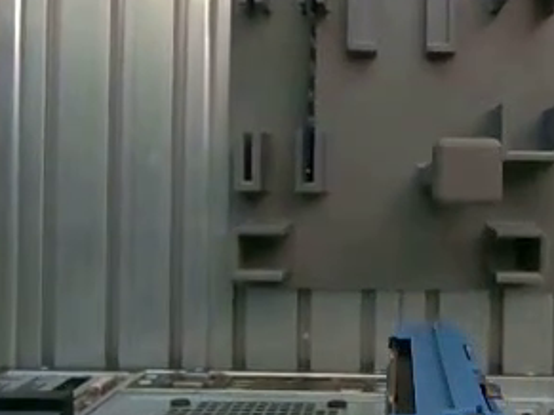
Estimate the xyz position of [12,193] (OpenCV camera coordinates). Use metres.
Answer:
(-0.161, -0.009, 0.496)

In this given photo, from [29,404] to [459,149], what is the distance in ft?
0.72

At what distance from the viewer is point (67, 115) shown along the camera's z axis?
48.9 centimetres

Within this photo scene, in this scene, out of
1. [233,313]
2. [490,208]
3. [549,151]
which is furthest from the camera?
[233,313]

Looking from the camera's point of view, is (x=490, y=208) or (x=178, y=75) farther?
(x=178, y=75)

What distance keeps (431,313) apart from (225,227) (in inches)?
5.41

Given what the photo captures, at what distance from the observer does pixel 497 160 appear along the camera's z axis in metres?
0.31

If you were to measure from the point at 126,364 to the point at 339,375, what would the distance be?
0.435 feet

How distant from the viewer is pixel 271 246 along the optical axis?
447 millimetres

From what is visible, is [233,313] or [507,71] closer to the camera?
[507,71]

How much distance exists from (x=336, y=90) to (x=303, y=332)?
0.492 ft

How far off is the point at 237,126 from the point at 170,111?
45 millimetres

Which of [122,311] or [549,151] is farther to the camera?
[122,311]

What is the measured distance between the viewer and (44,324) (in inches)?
19.47

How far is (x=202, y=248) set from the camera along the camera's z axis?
0.48 metres

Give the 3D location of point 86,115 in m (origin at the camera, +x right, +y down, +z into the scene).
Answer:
(-0.115, -0.057, 0.487)

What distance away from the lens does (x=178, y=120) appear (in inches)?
18.84

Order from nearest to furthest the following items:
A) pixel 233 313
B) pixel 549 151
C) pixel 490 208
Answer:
pixel 549 151
pixel 490 208
pixel 233 313

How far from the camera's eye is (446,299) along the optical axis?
0.46m

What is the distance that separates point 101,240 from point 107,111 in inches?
3.14

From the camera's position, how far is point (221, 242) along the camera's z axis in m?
0.47

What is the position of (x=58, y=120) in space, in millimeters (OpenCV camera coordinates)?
(-133, -54, 491)

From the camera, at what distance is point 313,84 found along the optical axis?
44.9cm
